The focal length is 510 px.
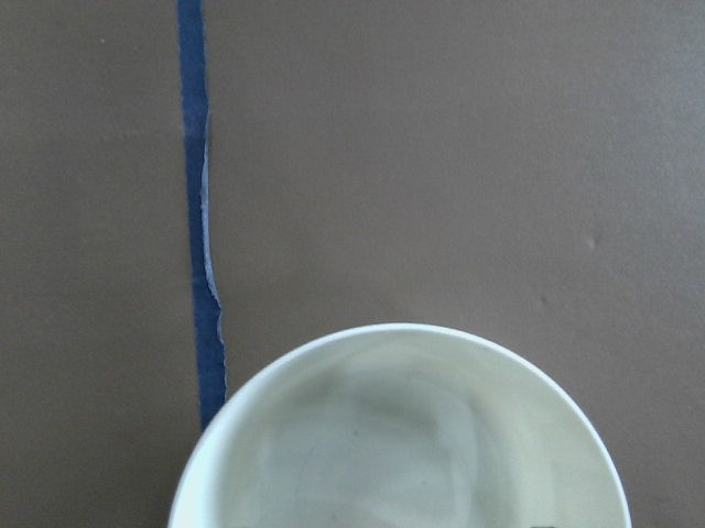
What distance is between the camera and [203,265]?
18.5cm

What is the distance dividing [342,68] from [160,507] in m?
0.17

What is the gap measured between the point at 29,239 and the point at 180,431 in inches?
3.45

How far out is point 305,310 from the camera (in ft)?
0.60

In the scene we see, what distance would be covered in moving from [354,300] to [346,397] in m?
0.03

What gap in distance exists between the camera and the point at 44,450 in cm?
17.6

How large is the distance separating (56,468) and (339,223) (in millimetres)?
130

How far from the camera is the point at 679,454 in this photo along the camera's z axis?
18.4 cm

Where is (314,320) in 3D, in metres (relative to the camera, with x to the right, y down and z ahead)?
(-0.014, 0.019, 0.184)

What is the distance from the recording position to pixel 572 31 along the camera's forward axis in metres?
0.20

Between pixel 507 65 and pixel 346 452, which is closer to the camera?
pixel 346 452

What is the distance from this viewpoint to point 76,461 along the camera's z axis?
0.578 ft

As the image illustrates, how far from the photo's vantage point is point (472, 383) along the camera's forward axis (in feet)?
0.55

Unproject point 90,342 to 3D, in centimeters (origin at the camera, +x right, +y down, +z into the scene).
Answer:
(-9.2, 2.7, 18.0)

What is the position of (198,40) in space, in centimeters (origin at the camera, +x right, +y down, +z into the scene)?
(-5.8, -8.6, 19.3)

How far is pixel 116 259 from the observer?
0.602 feet

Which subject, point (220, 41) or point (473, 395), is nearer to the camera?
point (473, 395)

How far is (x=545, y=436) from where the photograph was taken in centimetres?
16.6

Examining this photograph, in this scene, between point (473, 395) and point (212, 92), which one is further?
point (212, 92)

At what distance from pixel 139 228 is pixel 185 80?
5.8 centimetres

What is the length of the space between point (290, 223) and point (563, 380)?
11.4 cm
